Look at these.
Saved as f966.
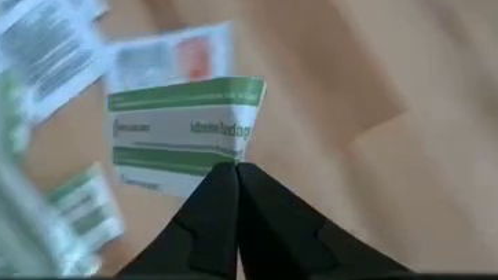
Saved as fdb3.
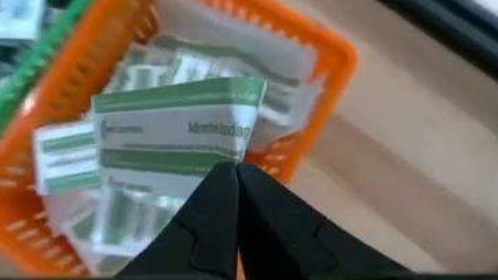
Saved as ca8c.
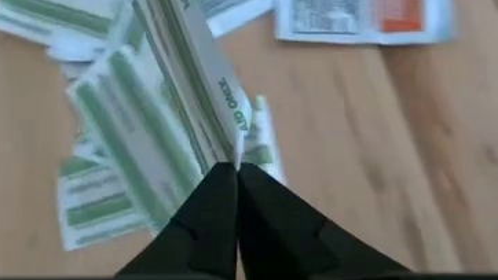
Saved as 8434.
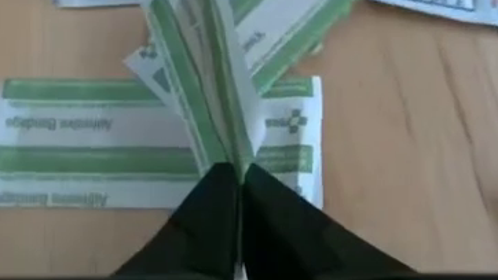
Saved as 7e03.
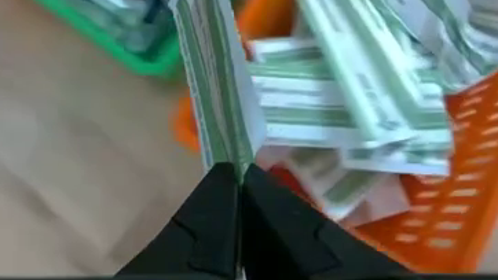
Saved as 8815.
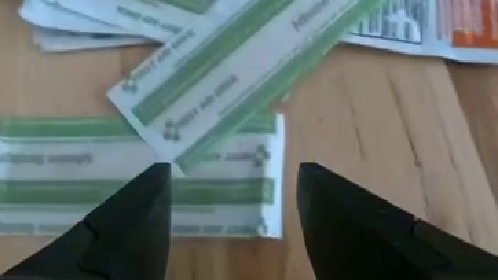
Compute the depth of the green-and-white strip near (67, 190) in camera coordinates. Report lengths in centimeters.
around 12 centimeters
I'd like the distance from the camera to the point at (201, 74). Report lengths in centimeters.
around 13 centimeters
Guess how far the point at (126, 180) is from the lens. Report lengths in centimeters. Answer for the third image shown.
around 17 centimeters
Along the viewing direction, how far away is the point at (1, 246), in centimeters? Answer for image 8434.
around 11 centimeters
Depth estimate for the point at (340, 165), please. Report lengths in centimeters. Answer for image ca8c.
around 16 centimeters
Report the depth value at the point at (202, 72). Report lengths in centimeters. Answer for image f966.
around 21 centimeters
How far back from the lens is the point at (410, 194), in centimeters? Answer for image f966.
around 21 centimeters
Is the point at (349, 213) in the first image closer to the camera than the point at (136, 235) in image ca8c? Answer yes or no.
no
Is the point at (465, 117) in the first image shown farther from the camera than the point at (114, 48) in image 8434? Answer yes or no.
yes
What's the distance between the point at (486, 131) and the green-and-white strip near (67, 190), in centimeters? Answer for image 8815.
around 12 centimeters
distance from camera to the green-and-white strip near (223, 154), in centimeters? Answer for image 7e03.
around 11 centimeters
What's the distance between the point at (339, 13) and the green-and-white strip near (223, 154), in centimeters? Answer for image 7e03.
around 11 centimeters
